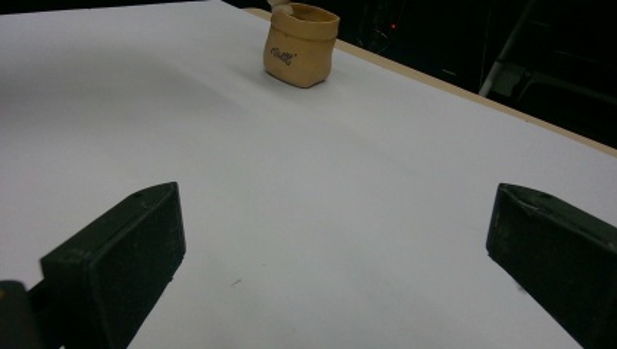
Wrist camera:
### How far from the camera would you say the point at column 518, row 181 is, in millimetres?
Around 290 millimetres.

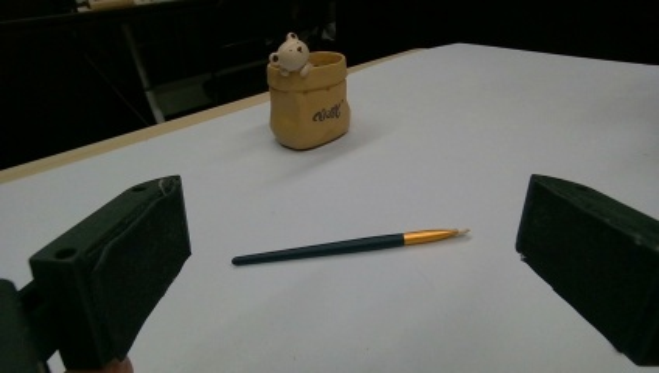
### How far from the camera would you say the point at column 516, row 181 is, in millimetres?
Around 262 millimetres.

